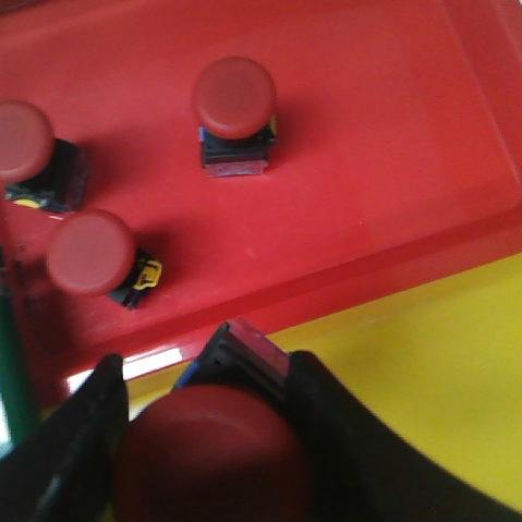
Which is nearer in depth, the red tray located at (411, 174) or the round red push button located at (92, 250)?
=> When the red tray located at (411, 174) and the round red push button located at (92, 250) are compared by distance to the camera, the closer is the round red push button.
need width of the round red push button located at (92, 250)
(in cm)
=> The true width of the round red push button located at (92, 250) is 3.7 cm.
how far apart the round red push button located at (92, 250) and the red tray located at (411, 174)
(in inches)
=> The segment joining the round red push button located at (92, 250) and the red tray located at (411, 174) has a length of 7.5 in.
